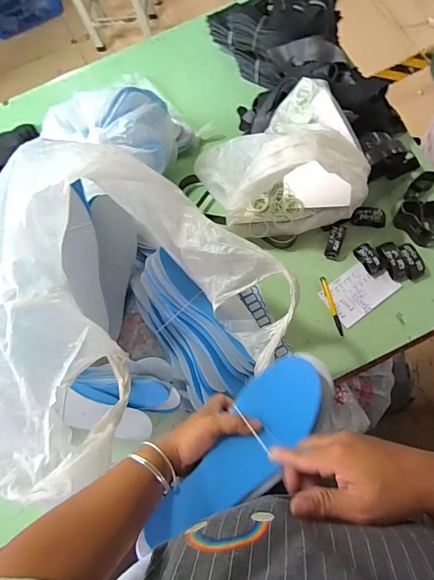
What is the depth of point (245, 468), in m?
0.42
